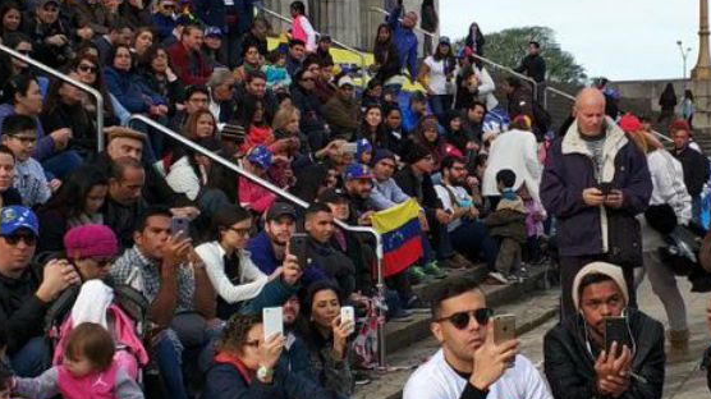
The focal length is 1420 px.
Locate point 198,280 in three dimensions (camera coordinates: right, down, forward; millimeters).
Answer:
(-972, 505, 8944)

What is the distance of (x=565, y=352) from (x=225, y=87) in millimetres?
8439

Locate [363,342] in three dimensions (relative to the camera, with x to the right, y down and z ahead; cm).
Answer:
(7, 109, 1089)

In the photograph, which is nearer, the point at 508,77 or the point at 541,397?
the point at 541,397

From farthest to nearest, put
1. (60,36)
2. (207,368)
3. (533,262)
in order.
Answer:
(533,262) → (60,36) → (207,368)

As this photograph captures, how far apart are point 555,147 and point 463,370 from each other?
14.5 feet

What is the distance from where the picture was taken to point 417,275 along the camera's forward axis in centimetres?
1454

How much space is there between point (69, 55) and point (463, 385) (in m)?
8.36

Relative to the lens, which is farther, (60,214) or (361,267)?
(361,267)

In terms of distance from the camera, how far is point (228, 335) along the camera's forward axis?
730 cm

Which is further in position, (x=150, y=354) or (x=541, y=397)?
(x=150, y=354)

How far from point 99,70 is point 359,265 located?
2.75 meters

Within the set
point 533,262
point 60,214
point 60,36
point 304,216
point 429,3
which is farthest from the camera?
point 429,3

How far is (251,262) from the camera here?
30.9 ft

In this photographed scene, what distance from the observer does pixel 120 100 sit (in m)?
13.2

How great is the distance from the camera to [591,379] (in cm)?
610

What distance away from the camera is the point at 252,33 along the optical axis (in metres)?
18.2

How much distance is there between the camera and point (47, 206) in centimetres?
919

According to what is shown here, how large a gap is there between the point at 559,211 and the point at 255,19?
37.6 ft

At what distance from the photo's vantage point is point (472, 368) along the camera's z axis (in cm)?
553

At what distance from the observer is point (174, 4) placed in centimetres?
1762

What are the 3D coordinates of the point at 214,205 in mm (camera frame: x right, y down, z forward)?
(-1109, 44, 11297)

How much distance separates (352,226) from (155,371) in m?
4.66
